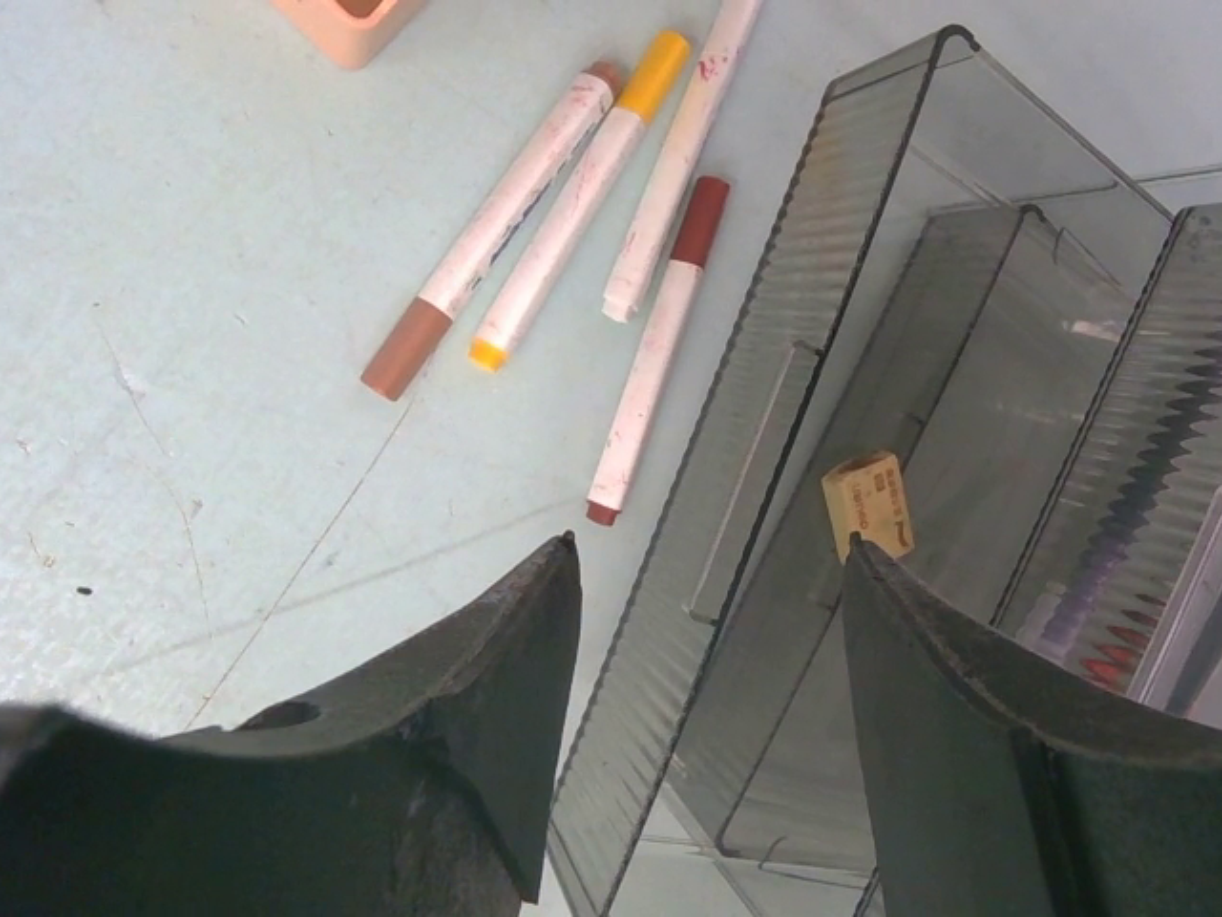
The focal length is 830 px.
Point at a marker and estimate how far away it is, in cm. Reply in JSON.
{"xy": [585, 104], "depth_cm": 25.0}
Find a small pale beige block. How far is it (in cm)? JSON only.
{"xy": [344, 37], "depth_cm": 20.4}
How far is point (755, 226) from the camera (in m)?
0.29
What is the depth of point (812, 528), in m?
0.29
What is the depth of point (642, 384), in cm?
27.7
